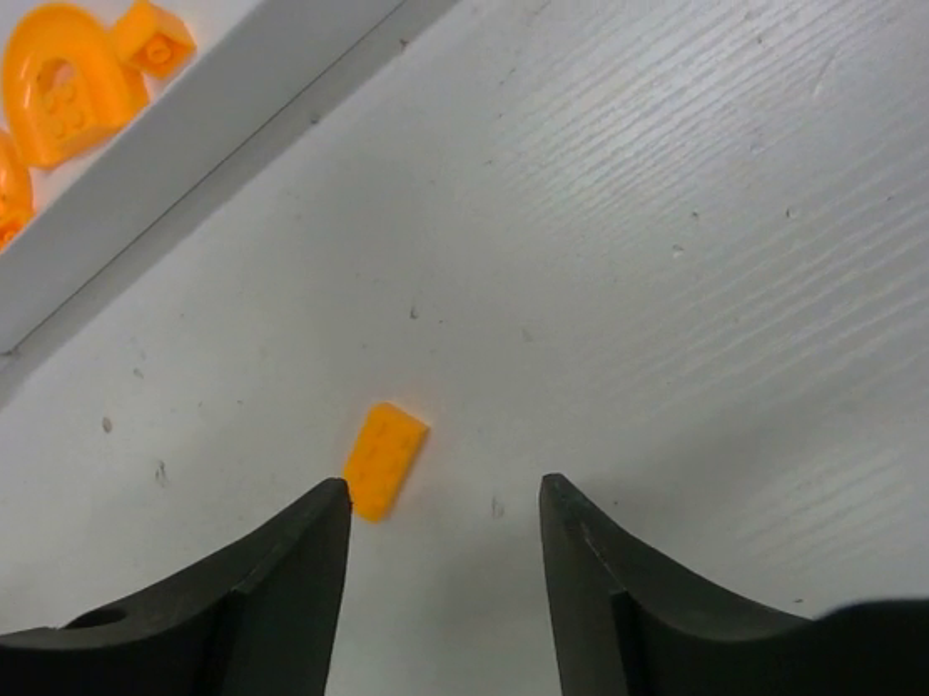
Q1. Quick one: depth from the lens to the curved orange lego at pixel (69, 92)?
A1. Estimated at 7.8 in.

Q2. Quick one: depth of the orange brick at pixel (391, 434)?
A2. Estimated at 7.5 in.

